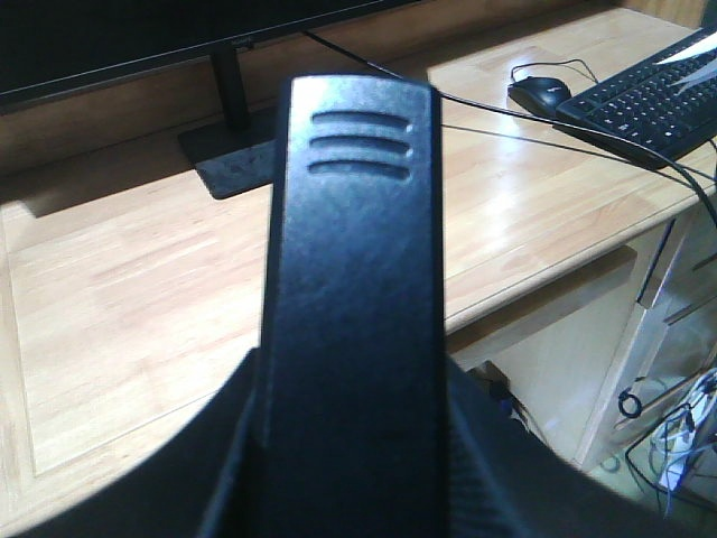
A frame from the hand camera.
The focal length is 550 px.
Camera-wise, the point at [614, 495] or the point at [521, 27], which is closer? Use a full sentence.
Of the point at [614, 495] and the point at [521, 27], the lower depth value goes to the point at [614, 495].
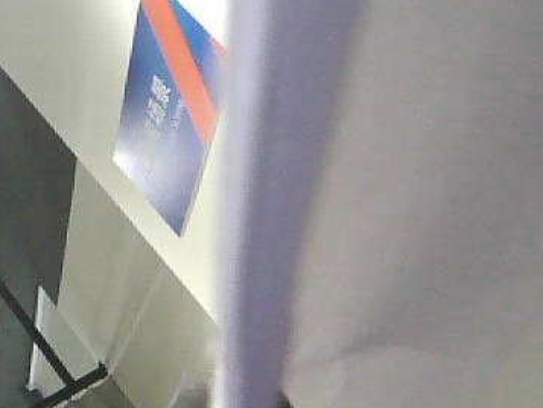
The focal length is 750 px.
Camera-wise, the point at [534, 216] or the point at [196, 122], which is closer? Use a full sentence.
Of the point at [534, 216] and the point at [196, 122], the lower depth value goes to the point at [534, 216].
